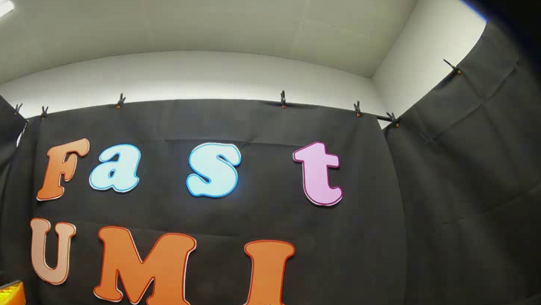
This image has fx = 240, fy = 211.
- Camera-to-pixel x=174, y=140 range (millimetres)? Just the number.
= 935
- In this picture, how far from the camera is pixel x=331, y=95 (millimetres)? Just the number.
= 2739
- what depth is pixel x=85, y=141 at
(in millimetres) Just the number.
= 866
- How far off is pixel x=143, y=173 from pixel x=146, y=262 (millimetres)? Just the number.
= 386
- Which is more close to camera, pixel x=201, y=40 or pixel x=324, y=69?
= pixel x=201, y=40
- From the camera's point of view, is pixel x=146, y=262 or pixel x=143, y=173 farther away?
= pixel x=143, y=173
